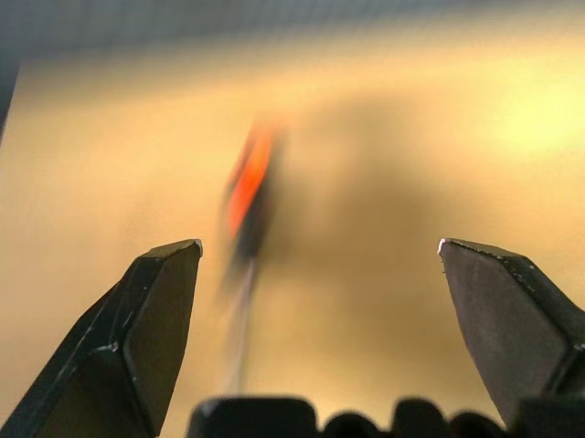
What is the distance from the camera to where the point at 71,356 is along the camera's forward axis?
0.193 ft

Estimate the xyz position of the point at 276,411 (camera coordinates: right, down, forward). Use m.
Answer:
(-0.002, 0.028, 0.053)

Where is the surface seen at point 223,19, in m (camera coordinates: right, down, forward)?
(-0.047, -0.141, 0.250)

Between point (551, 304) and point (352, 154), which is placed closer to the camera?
point (551, 304)

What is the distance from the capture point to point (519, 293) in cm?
7.1

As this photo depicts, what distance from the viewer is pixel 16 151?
0.270 meters

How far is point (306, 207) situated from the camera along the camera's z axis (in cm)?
21.9

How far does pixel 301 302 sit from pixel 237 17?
0.198 metres

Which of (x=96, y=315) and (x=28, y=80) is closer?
(x=96, y=315)

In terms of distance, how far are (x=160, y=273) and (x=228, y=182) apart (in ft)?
0.526

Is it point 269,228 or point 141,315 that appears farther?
point 269,228

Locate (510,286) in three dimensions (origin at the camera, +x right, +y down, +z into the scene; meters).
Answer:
(0.045, 0.014, 0.073)

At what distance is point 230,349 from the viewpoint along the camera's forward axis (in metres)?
0.197

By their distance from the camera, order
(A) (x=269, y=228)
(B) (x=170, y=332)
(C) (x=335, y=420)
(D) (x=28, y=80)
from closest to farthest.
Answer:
(C) (x=335, y=420), (B) (x=170, y=332), (A) (x=269, y=228), (D) (x=28, y=80)

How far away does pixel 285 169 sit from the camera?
229mm

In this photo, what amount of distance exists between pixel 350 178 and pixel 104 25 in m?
0.204

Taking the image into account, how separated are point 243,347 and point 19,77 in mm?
290

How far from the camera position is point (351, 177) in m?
0.223

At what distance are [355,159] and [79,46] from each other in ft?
0.732

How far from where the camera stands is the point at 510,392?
0.237ft

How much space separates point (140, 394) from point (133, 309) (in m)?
0.016

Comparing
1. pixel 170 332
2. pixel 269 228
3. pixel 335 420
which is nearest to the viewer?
pixel 335 420

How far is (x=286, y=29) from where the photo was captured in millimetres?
258
